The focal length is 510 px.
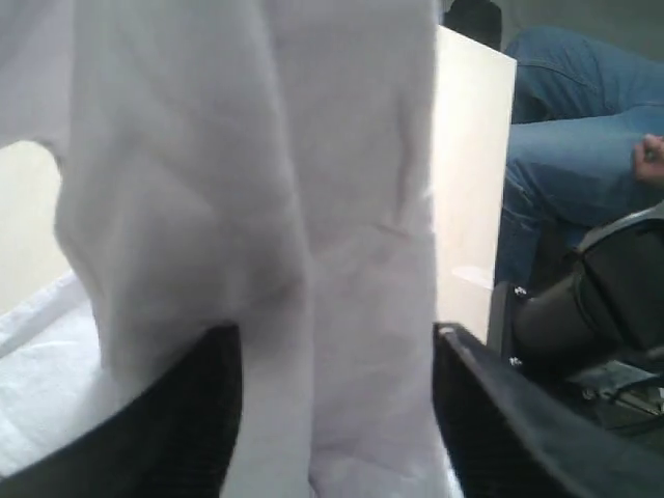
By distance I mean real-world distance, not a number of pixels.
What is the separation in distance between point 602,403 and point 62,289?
1.484 ft

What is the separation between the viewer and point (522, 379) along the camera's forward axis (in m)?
0.089

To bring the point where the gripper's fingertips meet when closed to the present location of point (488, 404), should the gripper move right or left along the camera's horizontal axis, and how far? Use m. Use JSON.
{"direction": "right", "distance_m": 0.024}

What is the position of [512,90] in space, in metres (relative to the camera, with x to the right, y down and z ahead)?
(0.248, -0.185, 0.701)

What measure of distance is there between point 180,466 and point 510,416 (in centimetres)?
5.0

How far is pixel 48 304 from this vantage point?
1.261 ft

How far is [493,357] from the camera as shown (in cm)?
9.8

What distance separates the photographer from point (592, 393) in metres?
0.440

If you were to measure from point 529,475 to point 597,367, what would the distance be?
39.7 centimetres

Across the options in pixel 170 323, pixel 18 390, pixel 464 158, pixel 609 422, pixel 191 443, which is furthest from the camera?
pixel 464 158

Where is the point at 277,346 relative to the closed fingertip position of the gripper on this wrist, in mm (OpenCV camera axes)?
(-14, -3, 3)

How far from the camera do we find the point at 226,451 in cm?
10.4

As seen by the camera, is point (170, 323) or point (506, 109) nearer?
point (170, 323)

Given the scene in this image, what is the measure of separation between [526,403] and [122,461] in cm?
6.0

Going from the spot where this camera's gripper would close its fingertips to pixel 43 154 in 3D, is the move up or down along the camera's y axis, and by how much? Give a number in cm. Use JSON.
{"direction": "up", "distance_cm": 9.4}

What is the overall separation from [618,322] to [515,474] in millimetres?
336

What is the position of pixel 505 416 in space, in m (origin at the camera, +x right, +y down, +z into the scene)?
(0.026, 0.029, 0.077)

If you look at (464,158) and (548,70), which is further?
(548,70)

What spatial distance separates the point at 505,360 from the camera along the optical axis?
0.461m

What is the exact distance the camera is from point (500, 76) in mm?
710

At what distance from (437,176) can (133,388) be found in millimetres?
494

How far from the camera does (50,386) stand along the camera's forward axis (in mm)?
341

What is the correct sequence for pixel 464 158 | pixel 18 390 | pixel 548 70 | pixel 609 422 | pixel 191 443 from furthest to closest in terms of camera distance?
pixel 548 70, pixel 464 158, pixel 609 422, pixel 18 390, pixel 191 443

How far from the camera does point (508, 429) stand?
0.075 meters

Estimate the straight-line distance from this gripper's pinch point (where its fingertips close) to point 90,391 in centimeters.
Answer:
29.0

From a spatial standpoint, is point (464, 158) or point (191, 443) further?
point (464, 158)

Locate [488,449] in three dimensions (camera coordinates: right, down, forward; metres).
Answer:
(0.026, 0.037, 0.085)
